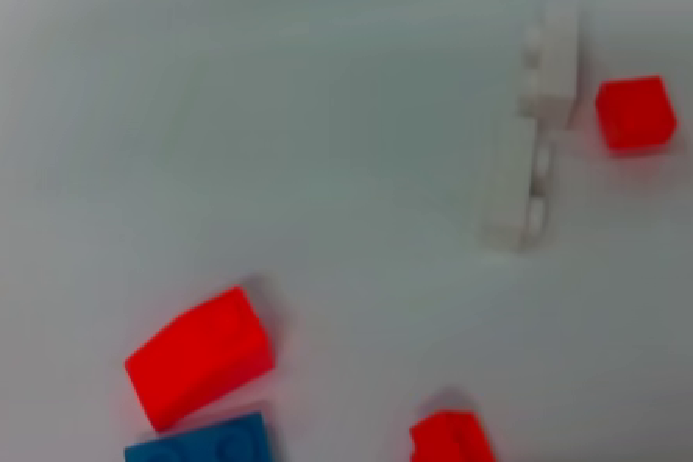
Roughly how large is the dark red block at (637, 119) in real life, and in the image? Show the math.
Actual size ≈ 1.9 cm
Edges: (629, 80), (643, 149)
Size in the image = √((643 − 629)² + (149 − 80)²) = 70 px
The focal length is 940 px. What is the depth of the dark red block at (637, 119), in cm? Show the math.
Depth = focal length × actual size ÷ size in the image = 940 × 1.9 ÷ 70 = 25.5 cm
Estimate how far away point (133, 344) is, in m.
0.226
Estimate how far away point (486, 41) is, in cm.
27.0
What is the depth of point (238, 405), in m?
0.217
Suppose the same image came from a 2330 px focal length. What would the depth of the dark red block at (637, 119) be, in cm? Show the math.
Depth = focal length × actual size ÷ size in the image = 2330 × 1.9 ÷ 70 = 63.2 cm
